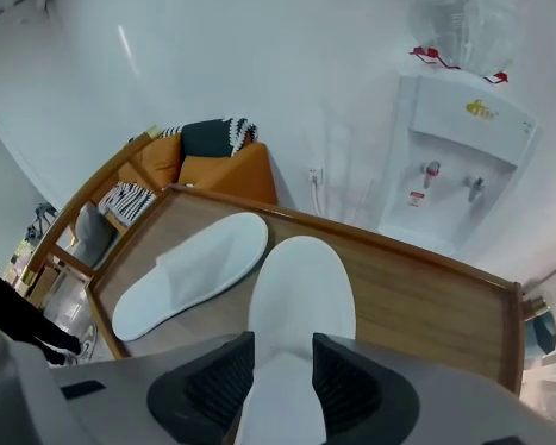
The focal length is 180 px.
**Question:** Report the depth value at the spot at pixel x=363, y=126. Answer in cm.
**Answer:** Around 57.2 cm

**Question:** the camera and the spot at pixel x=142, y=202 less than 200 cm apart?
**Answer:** Yes

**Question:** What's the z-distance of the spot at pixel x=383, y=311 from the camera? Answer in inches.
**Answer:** Around 6.0 in

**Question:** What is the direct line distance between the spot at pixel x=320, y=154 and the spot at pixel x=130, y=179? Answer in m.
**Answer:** Around 1.477 m

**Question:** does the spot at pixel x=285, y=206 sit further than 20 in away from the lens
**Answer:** Yes

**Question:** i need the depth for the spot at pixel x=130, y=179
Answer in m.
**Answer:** Around 1.242 m

